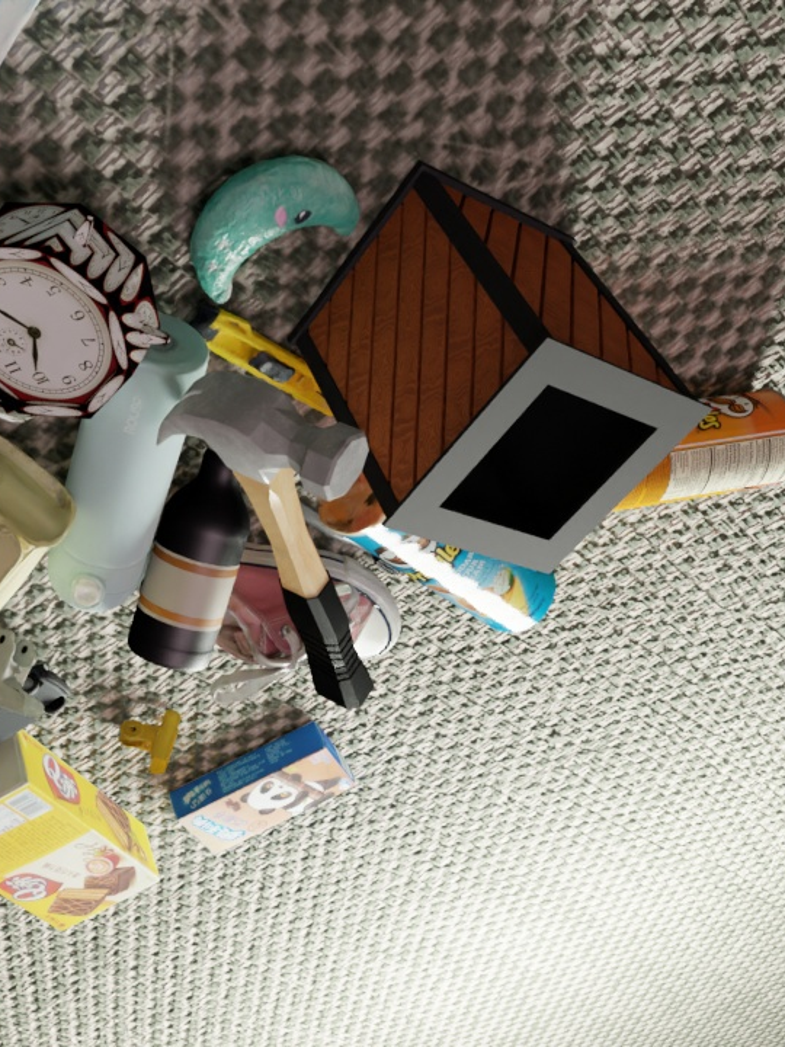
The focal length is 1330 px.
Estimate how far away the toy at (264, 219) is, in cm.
76.9
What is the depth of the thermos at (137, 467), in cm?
84.8
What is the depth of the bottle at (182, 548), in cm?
89.1
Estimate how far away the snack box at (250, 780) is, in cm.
121.3
